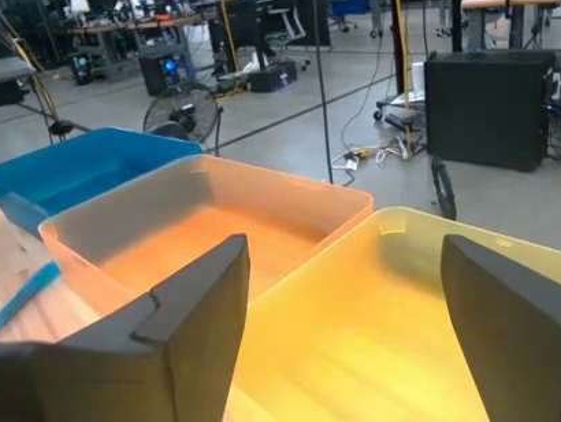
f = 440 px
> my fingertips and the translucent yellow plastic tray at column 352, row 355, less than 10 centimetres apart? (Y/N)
N
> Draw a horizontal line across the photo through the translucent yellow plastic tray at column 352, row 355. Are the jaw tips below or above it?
above
